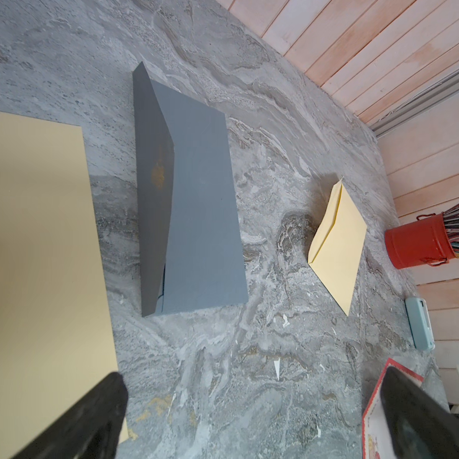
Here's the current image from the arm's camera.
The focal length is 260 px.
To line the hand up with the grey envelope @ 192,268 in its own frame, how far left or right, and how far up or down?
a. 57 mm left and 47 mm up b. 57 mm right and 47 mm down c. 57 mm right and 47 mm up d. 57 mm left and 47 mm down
d. 57 mm left and 47 mm down
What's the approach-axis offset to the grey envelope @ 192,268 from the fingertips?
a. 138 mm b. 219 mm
a. 138 mm
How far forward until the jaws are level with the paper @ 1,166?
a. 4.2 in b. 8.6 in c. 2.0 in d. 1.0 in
a. 4.2 in
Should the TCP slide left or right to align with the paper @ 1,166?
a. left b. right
a. left
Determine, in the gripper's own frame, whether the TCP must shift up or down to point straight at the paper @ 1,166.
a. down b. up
b. up
